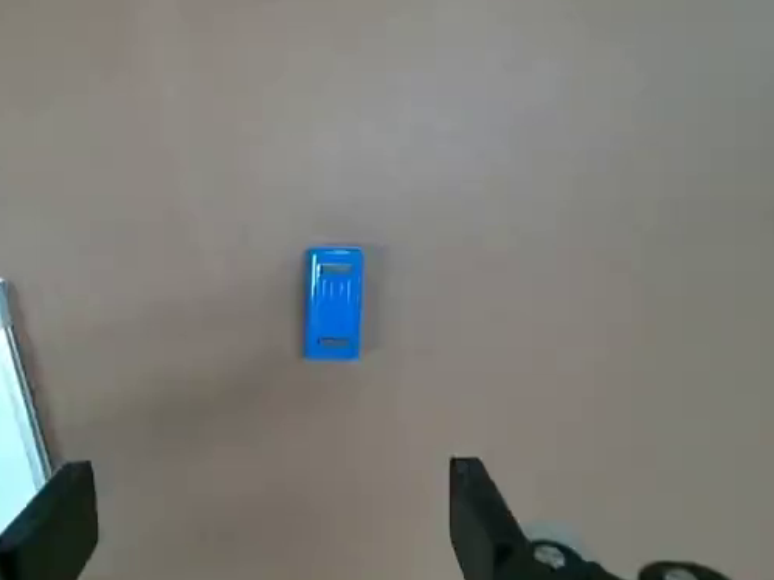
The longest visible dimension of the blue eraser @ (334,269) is 111 millimetres.
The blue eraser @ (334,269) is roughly 54 millimetres across.
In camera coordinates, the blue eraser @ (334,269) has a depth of 578 millimetres.
